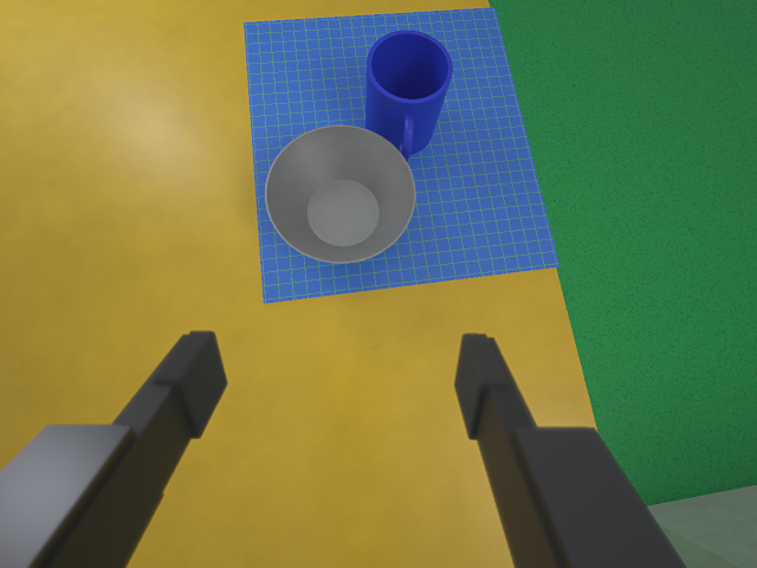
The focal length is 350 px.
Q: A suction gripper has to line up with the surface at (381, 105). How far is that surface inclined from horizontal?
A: 90 deg
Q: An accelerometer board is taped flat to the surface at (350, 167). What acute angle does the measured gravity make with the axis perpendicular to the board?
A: 56 deg
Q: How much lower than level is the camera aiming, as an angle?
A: 77 deg
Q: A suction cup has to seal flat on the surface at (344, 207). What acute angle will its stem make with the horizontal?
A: 90 deg
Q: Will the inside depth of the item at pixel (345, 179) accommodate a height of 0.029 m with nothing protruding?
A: yes
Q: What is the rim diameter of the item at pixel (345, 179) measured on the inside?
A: 0.153 m
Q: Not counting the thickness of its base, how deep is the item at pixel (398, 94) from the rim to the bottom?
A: 0.092 m
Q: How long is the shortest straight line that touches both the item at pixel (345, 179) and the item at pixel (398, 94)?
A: 0.005 m
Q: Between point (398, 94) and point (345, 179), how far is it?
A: 0.140 m
